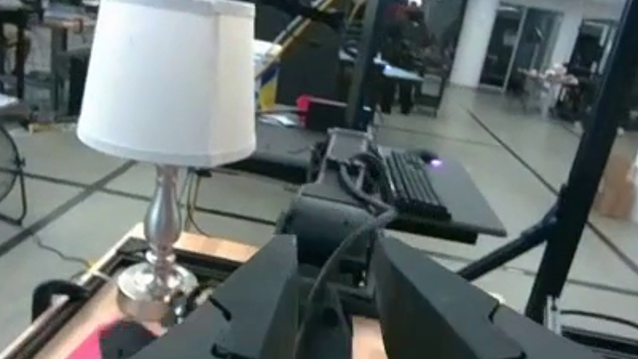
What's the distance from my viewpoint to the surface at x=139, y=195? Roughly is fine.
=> roughly 11 feet
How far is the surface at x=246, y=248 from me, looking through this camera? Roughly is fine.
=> roughly 3 feet
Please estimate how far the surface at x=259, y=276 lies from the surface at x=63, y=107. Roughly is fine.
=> roughly 17 feet
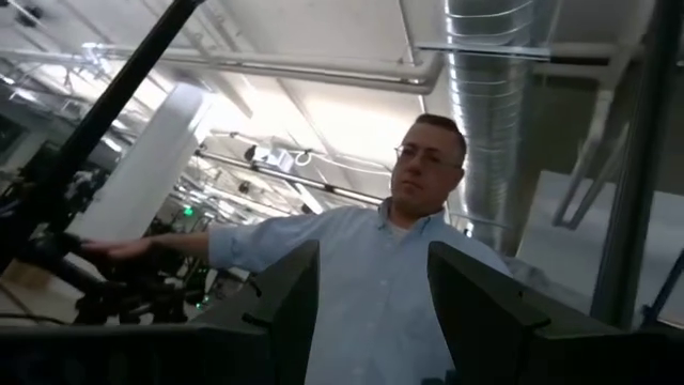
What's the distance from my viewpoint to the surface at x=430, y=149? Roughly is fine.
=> roughly 2 feet
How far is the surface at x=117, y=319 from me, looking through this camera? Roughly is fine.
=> roughly 2 feet
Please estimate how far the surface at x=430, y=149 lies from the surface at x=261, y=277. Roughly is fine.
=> roughly 2 feet
